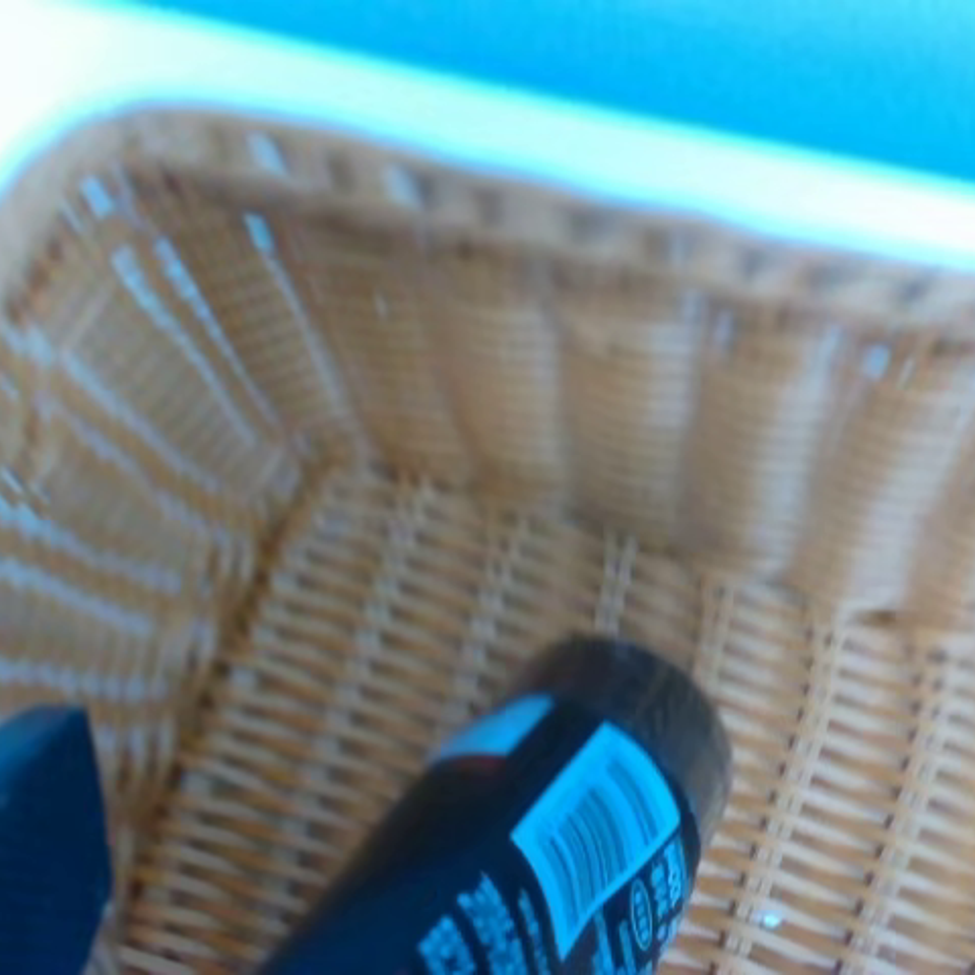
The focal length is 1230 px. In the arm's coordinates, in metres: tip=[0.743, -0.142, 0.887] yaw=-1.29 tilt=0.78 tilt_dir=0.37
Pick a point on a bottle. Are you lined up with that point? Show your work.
Bottle: at (541, 854)
Going straight down, the gripper lands at: (618, 860)
Gap right in the picture ≈ -0.011 m
Gap up in the picture ≈ 0.000 m
Picture right, in the arm's axes = (cos(yaw), sin(yaw)) = (cos(-1.29), sin(-1.29)) = (0.277, -0.961)
Picture up, in the arm's axes = (-sin(yaw), cos(yaw)) = (0.961, 0.277)
Move = gap right * picture right + gap up * picture up = -0.011 * (0.277, -0.961) + 0.000 * (0.961, 0.277) = (-0.003, 0.011) m
Goal = tip + move = (0.743, -0.142) + (-0.003, 0.011) = (0.740, -0.131) m
Distance to move = sqrt((-0.003)^2 + 0.011^2) = 0.011 m
Lined up (within 0.02 m)? 0.011 < 0.02, so yes
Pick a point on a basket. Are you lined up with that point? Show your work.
Basket: at (311, 421)
Going straight down, the gripper lands at: (618, 860)
Gap right in the picture ≈ -0.065 m
Gap up in the picture ≈ 0.094 m
Picture right, in the arm's axes = (cos(yaw), sin(yaw)) = (cos(-1.29), sin(-1.29)) = (0.277, -0.961)
Picture up, in the arm's axes = (-sin(yaw), cos(yaw)) = (0.961, 0.277)
Move = gap right * picture right + gap up * picture up = -0.065 * (0.277, -0.961) + 0.094 * (0.961, 0.277) = (0.072, 0.089) m
Goal = tip + move = (0.743, -0.142) + (0.072, 0.089) = (0.815, -0.053) m
Distance to move = sqrt(0.072^2 + 0.089^2) = 0.114 m
Lined up (within 0.02 m)? 0.114 >= 0.02, so no
